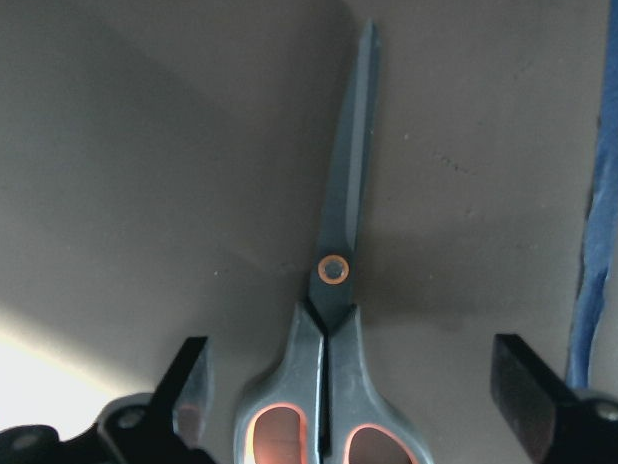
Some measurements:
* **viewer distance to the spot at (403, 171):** 6.2in
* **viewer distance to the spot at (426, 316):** 6.7in
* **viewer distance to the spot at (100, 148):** 6.2in
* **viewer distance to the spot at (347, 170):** 6.1in
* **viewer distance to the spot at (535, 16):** 5.6in
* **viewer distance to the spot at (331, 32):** 5.7in
